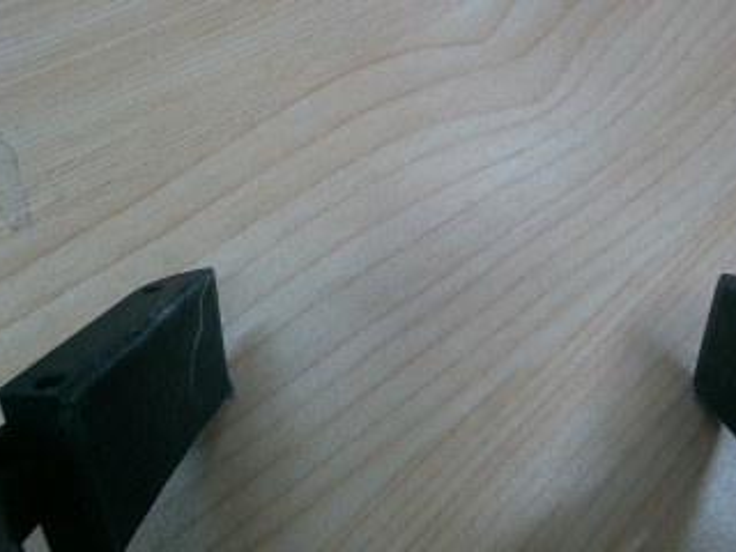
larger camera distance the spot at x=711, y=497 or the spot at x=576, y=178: the spot at x=576, y=178
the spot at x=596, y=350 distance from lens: 96 mm
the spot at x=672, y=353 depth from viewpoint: 95 mm
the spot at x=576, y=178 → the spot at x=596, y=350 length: 42 mm
